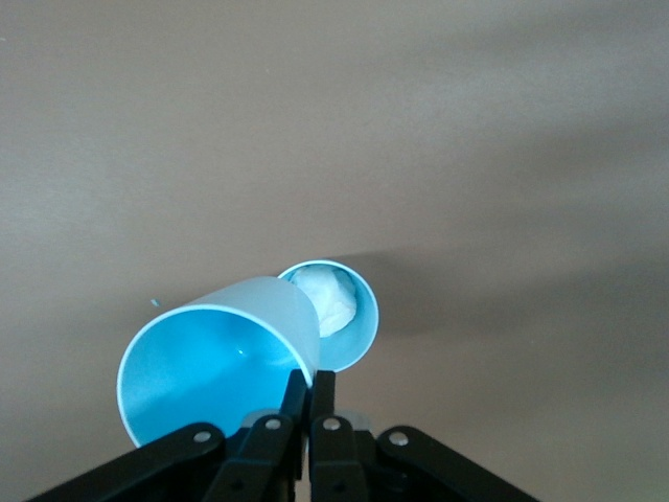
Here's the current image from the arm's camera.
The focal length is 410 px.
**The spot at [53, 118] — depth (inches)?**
12.6

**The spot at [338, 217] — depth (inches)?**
13.2

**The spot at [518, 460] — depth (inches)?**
14.5

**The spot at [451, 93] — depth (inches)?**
12.8

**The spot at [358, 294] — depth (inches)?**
12.2

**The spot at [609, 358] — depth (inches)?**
14.1

